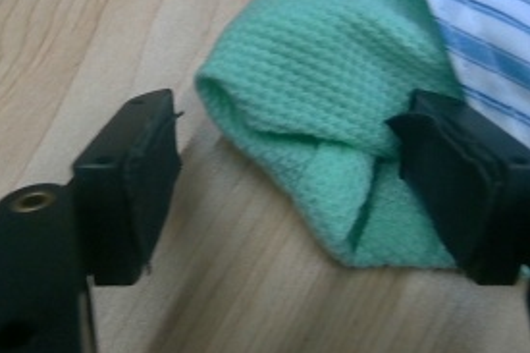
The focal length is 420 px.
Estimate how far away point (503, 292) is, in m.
0.097
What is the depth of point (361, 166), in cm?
8.9
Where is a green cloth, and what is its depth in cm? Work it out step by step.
Position in the image: (328, 49)
Opposite edges: (236, 144), (446, 60)
Span in the image = √((446 − 236)² + (144 − 60)²) = 226 px
Physical span ≈ 4.7 cm
Distance = focal length × physical span ÷ span in the image = 420 × 4.7 ÷ 226 = 8.7 cm
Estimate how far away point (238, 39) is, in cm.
8.6
